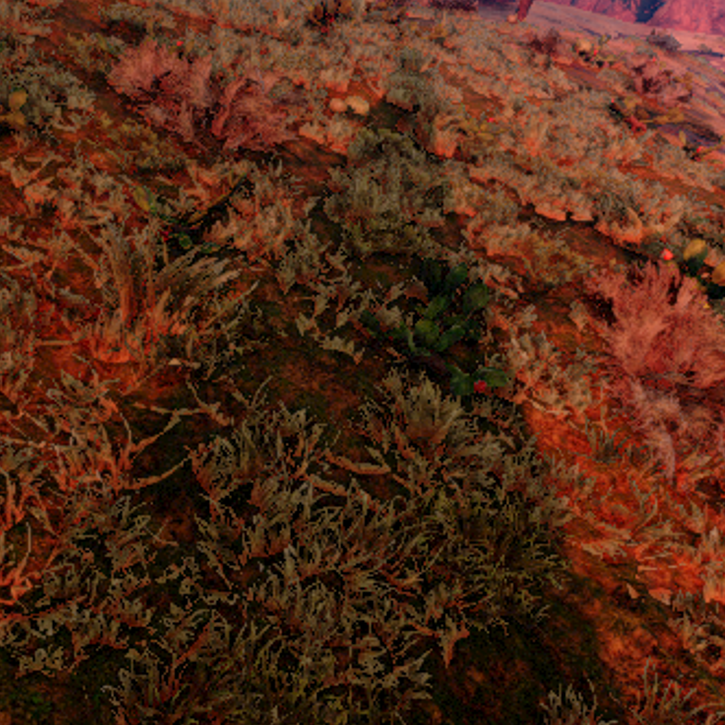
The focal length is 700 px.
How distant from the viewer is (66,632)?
1.98 meters

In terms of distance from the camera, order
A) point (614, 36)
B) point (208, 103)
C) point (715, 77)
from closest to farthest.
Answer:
point (208, 103)
point (715, 77)
point (614, 36)

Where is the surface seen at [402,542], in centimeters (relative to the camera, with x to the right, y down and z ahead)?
(14, 63, 251)

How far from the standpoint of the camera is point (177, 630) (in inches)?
81.9

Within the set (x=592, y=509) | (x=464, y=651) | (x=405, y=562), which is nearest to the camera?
(x=464, y=651)

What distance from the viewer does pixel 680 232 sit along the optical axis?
593 cm

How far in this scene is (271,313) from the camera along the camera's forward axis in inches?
137

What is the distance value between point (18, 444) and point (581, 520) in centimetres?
223

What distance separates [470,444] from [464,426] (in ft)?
0.27

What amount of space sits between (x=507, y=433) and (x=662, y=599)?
926mm

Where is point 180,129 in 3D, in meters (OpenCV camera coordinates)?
(-1.19, -1.51, 4.42)

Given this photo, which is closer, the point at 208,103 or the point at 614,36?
the point at 208,103

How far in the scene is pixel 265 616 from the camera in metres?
2.21

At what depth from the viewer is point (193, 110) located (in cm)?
465

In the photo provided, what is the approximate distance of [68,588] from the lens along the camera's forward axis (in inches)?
80.6

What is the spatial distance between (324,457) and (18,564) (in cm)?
122

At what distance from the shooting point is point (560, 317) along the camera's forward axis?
4.29m

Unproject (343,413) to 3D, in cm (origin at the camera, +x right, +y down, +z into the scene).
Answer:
(-9, 22, 309)

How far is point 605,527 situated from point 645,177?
558 centimetres

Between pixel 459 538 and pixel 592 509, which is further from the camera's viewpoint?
pixel 592 509

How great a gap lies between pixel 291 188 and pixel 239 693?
3.38m

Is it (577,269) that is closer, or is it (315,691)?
(315,691)

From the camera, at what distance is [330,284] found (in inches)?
153
